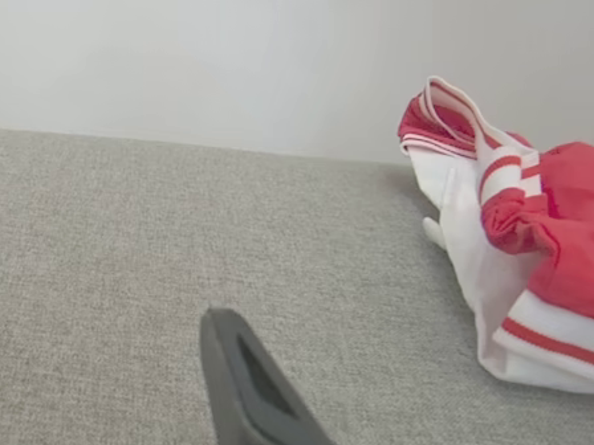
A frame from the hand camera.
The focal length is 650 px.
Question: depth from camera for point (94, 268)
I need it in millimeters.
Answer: 211

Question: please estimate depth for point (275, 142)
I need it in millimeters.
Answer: 538

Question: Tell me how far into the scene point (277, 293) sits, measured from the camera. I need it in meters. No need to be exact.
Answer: 0.22

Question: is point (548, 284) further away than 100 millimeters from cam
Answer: yes

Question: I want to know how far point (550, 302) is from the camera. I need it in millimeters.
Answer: 192

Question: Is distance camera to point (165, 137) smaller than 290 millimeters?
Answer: no

